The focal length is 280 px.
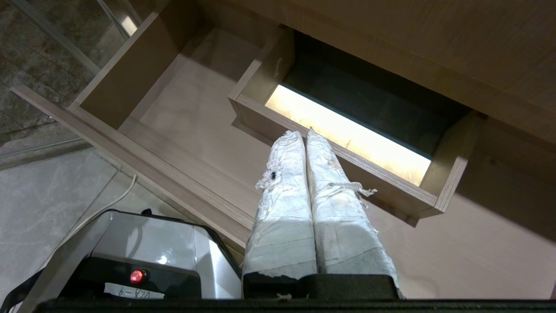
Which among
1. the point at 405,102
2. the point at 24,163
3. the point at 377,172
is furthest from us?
the point at 24,163

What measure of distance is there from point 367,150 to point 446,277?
0.966ft

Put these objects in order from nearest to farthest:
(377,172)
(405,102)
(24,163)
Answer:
(377,172) < (405,102) < (24,163)

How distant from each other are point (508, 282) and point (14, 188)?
1.383 m

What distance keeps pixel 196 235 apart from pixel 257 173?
7.25 inches

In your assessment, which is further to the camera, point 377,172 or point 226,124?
point 226,124

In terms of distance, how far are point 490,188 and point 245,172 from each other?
0.525 metres

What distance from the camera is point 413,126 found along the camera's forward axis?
635mm

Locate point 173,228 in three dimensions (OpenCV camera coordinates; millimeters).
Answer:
(-225, 145, 587)

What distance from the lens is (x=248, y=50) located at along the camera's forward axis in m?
0.718

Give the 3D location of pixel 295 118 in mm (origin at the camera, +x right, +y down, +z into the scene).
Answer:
(36, -95, 657)

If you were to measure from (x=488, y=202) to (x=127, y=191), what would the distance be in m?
0.963

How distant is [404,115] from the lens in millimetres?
644

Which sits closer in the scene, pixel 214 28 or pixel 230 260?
pixel 230 260

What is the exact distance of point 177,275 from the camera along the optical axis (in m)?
0.556

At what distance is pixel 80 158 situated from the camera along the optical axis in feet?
3.066

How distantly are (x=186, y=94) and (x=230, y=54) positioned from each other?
0.155 metres

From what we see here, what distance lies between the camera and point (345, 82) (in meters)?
0.682

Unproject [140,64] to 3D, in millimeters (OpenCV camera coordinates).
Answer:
(-325, -220, 642)

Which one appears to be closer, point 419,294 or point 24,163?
point 419,294

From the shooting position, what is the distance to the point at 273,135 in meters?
0.614

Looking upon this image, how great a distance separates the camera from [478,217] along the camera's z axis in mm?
567

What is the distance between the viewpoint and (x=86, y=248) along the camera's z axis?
569 millimetres
